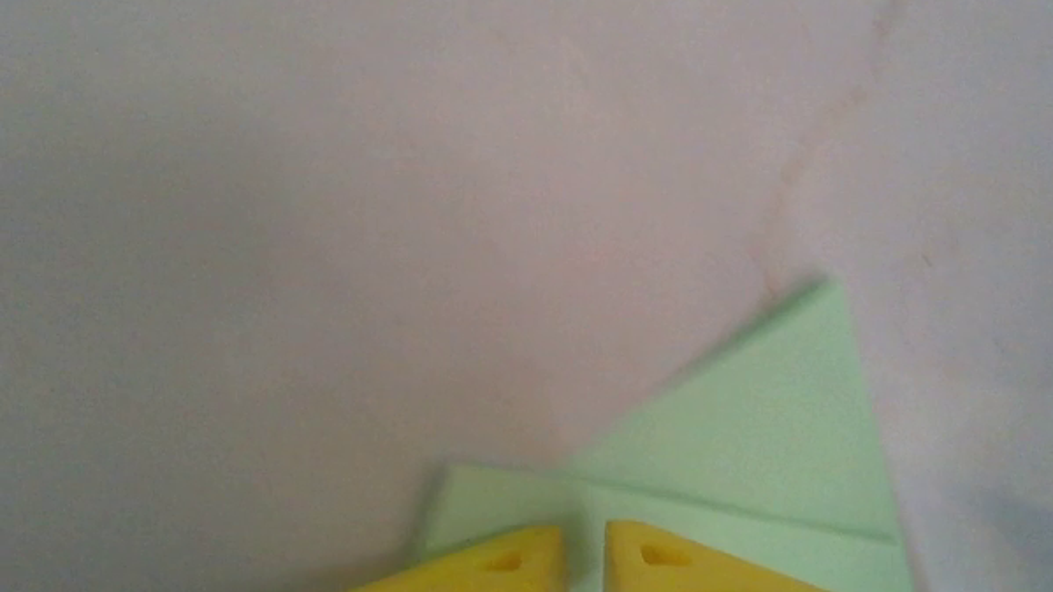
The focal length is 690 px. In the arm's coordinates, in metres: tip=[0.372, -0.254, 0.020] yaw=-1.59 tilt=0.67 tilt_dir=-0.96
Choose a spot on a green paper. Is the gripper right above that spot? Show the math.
Green paper: pixel (482, 501)
Going straight down, the gripper lands at: (568, 551)
Offset right in the picture: about -0.012 m
Offset up in the picture: about 0.010 m
Picture right, in the arm's axes = (cos(yaw), sin(yaw)) = (cos(-1.59), sin(-1.59)) = (-0.019, -1.000)
Picture up, in the arm's axes = (-sin(yaw), cos(yaw)) = (1.000, -0.019)
Move = offset right * picture right + offset up * picture up = -0.012 * (-0.019, -1.000) + 0.010 * (1.000, -0.019) = (0.010, 0.012) m
New position = tip + move = (0.372, -0.254) + (0.010, 0.012) = (0.382, -0.242) m
Length of the move = sqrt(0.010^2 + 0.012^2) = 0.016 m
Lined up (within 0.02 m)? 0.016 < 0.02, so yes
